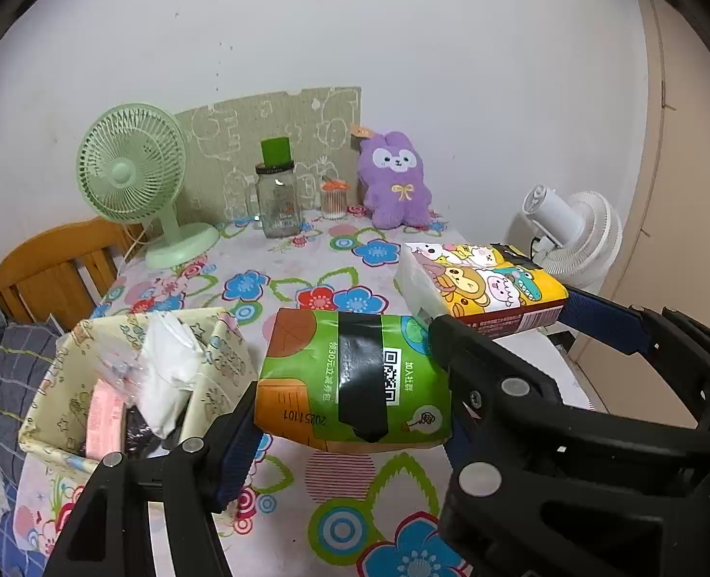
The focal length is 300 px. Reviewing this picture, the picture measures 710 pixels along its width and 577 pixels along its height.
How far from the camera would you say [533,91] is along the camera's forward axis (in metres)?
0.550

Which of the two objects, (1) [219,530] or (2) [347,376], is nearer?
(2) [347,376]

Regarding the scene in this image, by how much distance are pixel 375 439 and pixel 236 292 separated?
37.4 centimetres

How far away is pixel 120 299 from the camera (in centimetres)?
41.3

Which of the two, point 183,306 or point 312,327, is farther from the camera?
point 183,306

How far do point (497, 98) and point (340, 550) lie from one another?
34.17 inches

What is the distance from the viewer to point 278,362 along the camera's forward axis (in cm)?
10.7

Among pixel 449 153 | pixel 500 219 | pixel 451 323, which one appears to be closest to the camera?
pixel 451 323

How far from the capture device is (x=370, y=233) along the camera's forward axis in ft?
1.826

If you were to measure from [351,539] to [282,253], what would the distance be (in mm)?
440

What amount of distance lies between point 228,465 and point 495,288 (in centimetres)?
11.4

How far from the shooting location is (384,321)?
0.395ft

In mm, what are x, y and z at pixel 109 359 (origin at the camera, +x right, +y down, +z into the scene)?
(-258, 68, 225)

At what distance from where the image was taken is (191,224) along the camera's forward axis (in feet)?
1.970

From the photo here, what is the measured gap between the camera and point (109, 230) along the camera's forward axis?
1.789 feet

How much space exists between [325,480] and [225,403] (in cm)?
10.2

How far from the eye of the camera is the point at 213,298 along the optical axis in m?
0.403

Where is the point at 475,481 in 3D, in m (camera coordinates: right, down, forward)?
(0.021, 0.033, 0.040)

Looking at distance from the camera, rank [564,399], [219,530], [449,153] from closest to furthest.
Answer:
[219,530] < [564,399] < [449,153]

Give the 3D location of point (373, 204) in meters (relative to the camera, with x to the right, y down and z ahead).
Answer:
(0.037, -0.165, 0.566)

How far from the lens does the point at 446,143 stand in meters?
0.630

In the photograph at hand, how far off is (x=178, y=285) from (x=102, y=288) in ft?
1.593

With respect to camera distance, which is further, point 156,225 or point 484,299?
point 156,225
